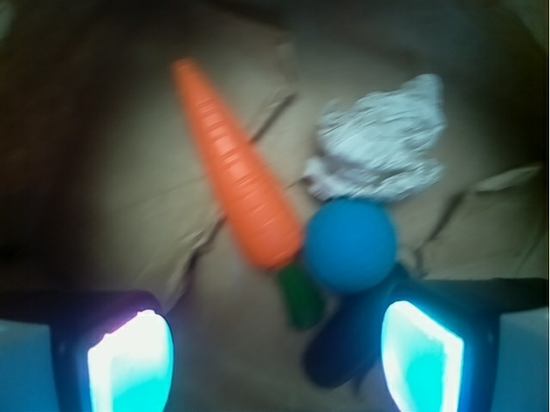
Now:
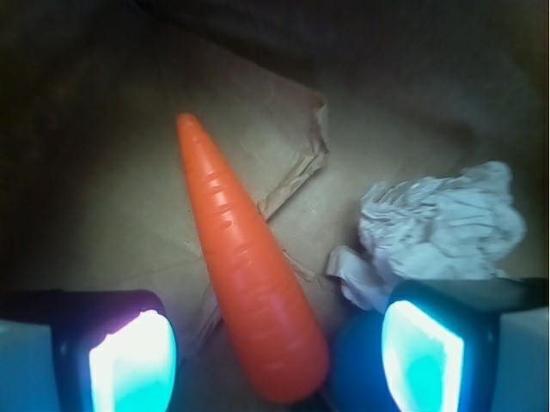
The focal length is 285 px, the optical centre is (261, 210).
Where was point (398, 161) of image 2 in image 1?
[355, 85]
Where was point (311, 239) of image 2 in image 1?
[289, 154]
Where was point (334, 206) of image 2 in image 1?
[305, 126]
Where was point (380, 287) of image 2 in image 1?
[339, 177]
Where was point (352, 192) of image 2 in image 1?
[319, 114]
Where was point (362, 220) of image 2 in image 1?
[323, 129]
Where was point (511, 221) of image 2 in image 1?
[436, 115]
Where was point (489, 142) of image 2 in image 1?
[430, 62]
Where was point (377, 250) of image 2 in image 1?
[332, 145]
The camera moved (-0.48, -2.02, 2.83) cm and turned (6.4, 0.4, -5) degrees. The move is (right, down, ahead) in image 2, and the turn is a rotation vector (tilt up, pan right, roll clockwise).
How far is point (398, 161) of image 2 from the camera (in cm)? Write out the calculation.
In image 1: (355, 85)
Lens distortion: small
Without the rotation = (355, 85) rotated by (-6.4, -0.4, 5) degrees = (358, 130)
Shift in x = 358 - 398 = -40 px
Pixels from centre = 358 - 261 = 97 px
Depth = (focal length * move right - pixels from centre * move ahead) / shift = (285 * (-0.48) - 97 * 2.83) / (-40) = (-136.8 - 274.51) / (-40) = -411.31 / (-40) = 10.3 cm
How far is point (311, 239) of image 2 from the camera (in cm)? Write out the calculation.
In image 1: (289, 154)
Lens distortion: small
Without the rotation = (289, 154) rotated by (-6.4, -0.4, 5) degrees = (290, 189)
Shift in y = 189 - 239 = -50 px
Pixels from centre = 189 - 210 = -21 px
Depth = (focal length * move down - pixels from centre * move ahead) / shift = (285 * (-2.02) - (-21) * 2.83) / (-50) = (-575.7 - (-59.43)) / (-50) = -516.27 / (-50) = 10.3 cm
